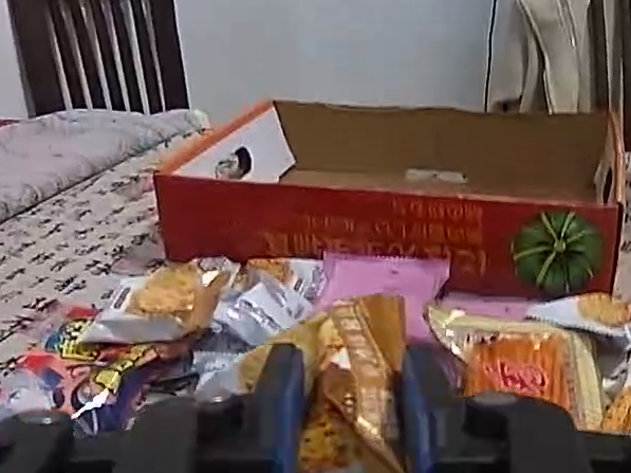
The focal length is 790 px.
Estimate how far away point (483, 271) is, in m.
0.508
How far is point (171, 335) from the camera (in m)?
0.409
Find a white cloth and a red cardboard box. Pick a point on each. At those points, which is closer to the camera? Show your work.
White cloth: at (539, 70), depth ≈ 138.9 cm
Red cardboard box: at (521, 228), depth ≈ 48.9 cm
Depths: 48.9 < 138.9
Closer: red cardboard box
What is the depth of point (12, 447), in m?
0.077
